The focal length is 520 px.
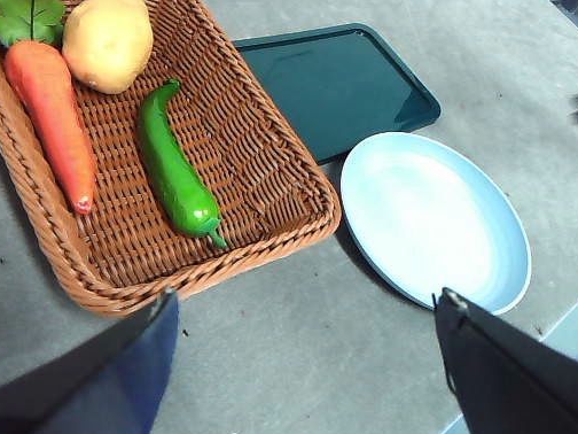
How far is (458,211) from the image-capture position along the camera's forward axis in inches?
20.42

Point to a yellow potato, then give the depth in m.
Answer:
[109,40], 0.384 m

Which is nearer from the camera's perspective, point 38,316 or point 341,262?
point 38,316

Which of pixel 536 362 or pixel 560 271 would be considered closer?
pixel 536 362

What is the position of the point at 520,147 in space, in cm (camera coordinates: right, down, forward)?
(28.5, -8.6, 63.2)

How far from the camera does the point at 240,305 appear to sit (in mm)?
378

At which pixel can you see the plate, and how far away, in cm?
[438, 218], 50.3 cm

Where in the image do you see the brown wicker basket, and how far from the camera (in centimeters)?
(279, 214), 40.2 centimeters

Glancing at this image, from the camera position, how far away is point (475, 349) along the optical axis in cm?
10.7

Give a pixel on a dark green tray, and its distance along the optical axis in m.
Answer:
(335, 86), 0.556 m

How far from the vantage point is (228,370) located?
35.0 centimetres

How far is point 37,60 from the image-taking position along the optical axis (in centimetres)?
37.0

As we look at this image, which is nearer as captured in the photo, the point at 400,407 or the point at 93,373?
the point at 93,373

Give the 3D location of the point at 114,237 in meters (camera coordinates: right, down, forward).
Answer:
(-0.118, 0.013, 0.360)

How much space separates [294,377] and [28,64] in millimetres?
284

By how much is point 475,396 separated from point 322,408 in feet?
0.879

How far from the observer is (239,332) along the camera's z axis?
36.8 cm

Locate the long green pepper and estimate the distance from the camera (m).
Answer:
[176, 171], 0.368 m

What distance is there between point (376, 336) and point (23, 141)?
280mm

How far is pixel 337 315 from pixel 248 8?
0.367 meters

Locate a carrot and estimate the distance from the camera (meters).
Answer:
(49,121), 0.357 meters

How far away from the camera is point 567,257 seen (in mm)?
547

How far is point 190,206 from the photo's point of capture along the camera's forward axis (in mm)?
358
